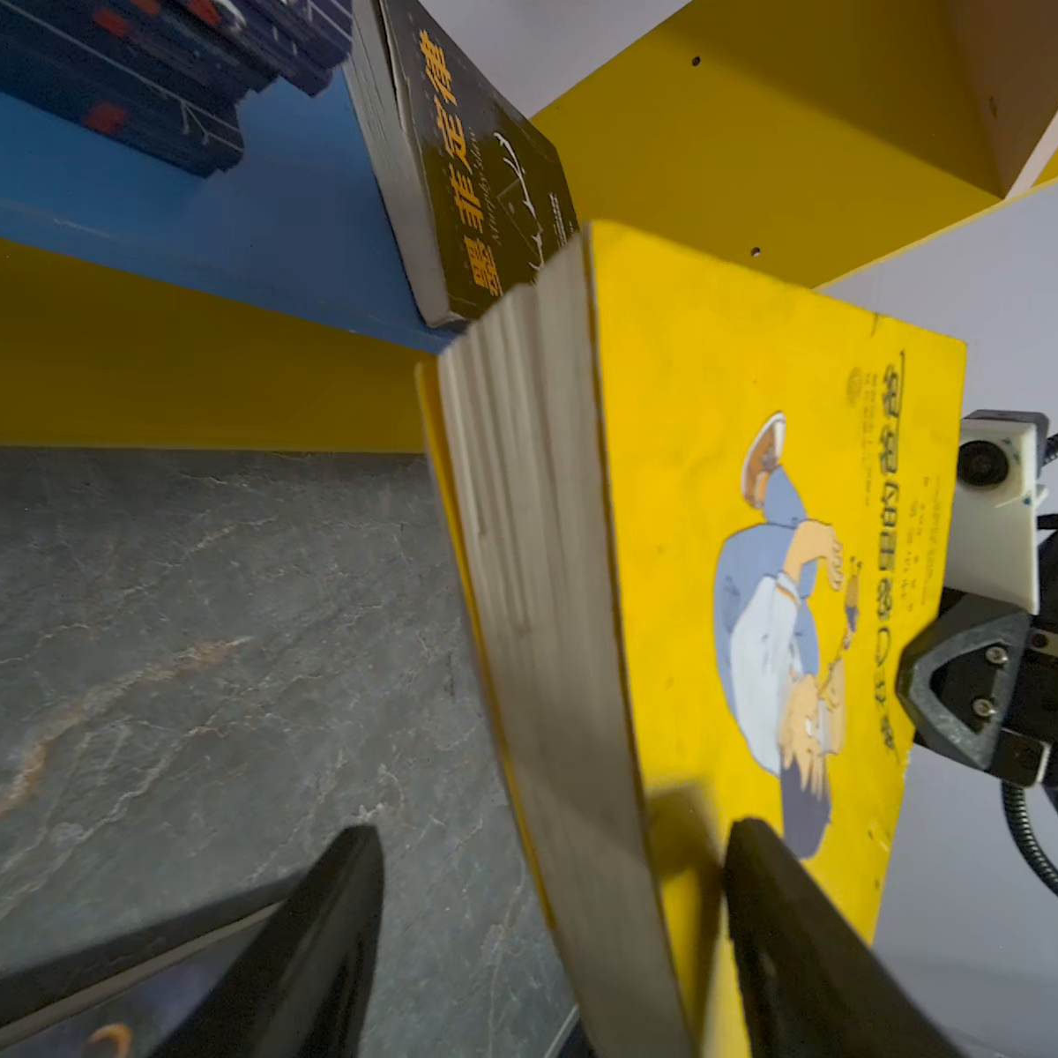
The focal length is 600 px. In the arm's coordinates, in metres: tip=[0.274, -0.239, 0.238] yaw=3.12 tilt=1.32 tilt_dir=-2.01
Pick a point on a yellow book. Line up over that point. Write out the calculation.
Yellow book: pixel (694, 431)
Spot straight below the gripper: (538, 865)
Error right in the picture ~ -0.022 m (measured in the arm's xy plane; from this camera angle, the point appears right of the landing spot)
Error up in the picture ~ 0.049 m
Picture right, in the arm's axes = (cos(yaw), sin(yaw)) = (cos(3.12), sin(3.12)) = (-1.000, 0.022)
Picture up, in the arm's axes = (-sin(yaw), cos(yaw)) = (-0.022, -1.000)
Move = error right * picture right + error up * picture up = -0.022 * (-1.000, 0.022) + 0.049 * (-0.022, -1.000) = (0.021, -0.049) m
Target = tip + move = (0.274, -0.239) + (0.021, -0.049) = (0.295, -0.288) m
Length of the move = sqrt(0.021**2 + (-0.049)**2) = 0.053 m
Lined up already (within 0.02 m)? 0.053 >= 0.02, so no
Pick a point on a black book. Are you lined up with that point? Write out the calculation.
Black book: pixel (471, 178)
Spot straight below the gripper: (538, 865)
Error right in the picture ~ 0.020 m (measured in the arm's xy plane; from this camera angle, the point appears left of the landing spot)
Error up in the picture ~ 0.292 m
Picture right, in the arm's axes = (cos(yaw), sin(yaw)) = (cos(3.12), sin(3.12)) = (-1.000, 0.022)
Picture up, in the arm's axes = (-sin(yaw), cos(yaw)) = (-0.022, -1.000)
Move = error right * picture right + error up * picture up = 0.020 * (-1.000, 0.022) + 0.292 * (-0.022, -1.000) = (-0.026, -0.292) m
Target = tip + move = (0.274, -0.239) + (-0.026, -0.292) = (0.248, -0.531) m
Length of the move = sqrt((-0.026)**2 + (-0.292)**2) = 0.293 m
Lined up (within 0.02 m)? 0.293 >= 0.02, so no
